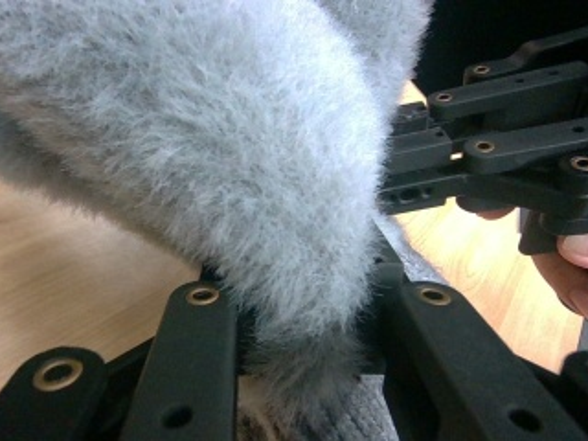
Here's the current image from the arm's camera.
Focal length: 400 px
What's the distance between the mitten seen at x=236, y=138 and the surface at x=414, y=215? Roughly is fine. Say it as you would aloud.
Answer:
Thirty centimetres.
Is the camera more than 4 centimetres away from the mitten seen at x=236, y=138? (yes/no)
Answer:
Yes.
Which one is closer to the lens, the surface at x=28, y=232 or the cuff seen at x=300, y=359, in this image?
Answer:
The cuff seen at x=300, y=359.
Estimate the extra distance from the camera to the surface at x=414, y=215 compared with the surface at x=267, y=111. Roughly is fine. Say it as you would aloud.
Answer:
Twenty-eight centimetres.
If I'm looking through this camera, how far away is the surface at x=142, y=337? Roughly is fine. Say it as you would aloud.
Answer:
Twenty centimetres.
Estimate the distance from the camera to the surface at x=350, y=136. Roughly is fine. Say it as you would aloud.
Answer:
Eight centimetres.
